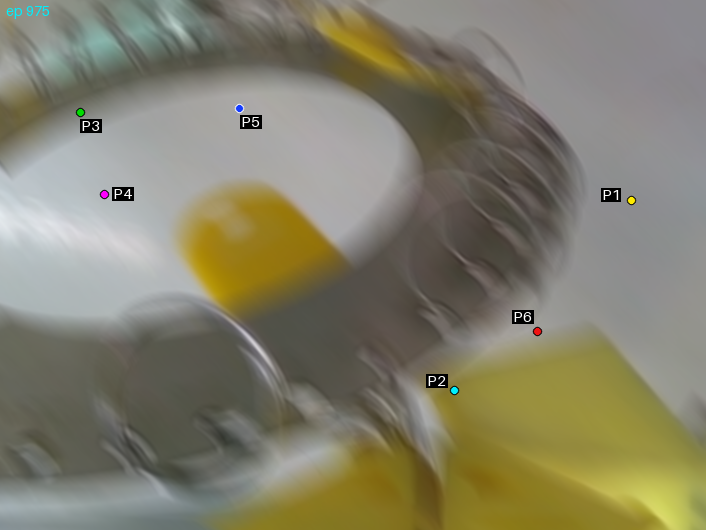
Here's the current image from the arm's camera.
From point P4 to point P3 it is 3.5 cm.
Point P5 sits 26.6 cm from the camera.
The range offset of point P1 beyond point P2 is 32.2 cm.
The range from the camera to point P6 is 44.2 cm.
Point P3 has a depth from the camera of 23.0 cm.
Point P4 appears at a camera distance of 25.7 cm.
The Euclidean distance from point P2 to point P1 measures 35.7 cm.
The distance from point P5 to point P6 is 24.6 cm.
